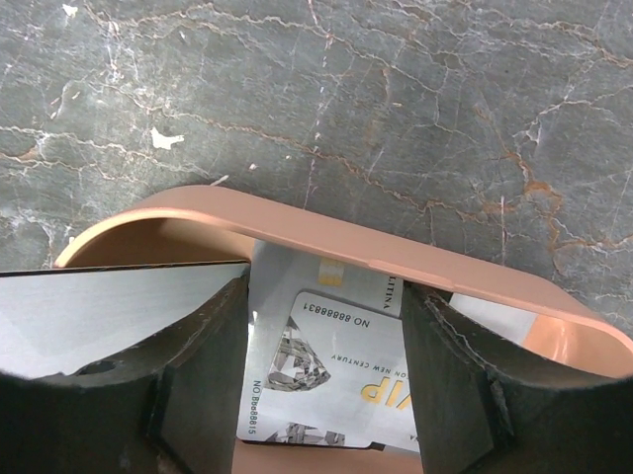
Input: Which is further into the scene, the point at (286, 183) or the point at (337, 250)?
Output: Of the point at (286, 183) and the point at (337, 250), the more remote from the camera is the point at (286, 183).
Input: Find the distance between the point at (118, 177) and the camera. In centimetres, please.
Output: Along the camera's viewing axis, the point at (118, 177) is 15.1 centimetres out.
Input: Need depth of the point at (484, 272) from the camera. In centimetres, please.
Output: The distance from the camera to the point at (484, 272) is 13.7 centimetres.
